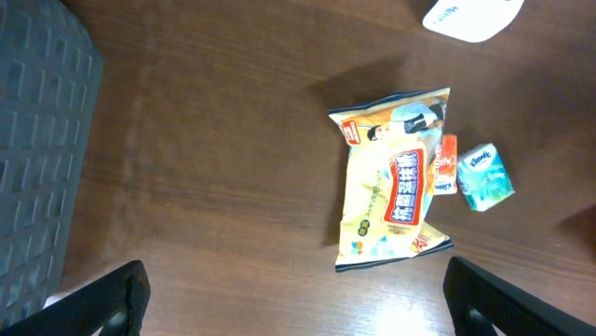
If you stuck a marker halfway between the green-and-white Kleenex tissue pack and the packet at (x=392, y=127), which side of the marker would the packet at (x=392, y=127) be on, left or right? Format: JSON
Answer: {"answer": "left"}
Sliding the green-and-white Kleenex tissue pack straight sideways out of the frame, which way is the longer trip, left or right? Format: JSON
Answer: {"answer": "left"}
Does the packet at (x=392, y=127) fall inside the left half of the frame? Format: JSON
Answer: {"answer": "no"}
